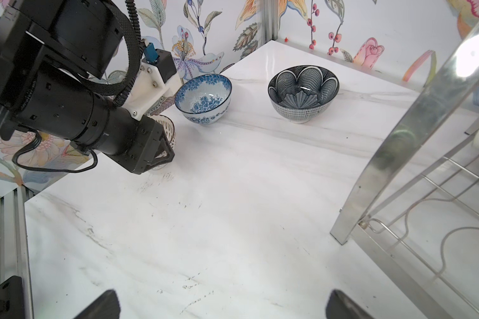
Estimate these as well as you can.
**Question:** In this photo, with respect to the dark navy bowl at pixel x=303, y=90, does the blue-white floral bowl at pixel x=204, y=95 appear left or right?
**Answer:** left

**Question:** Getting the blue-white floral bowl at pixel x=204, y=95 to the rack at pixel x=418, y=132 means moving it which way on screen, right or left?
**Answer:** right

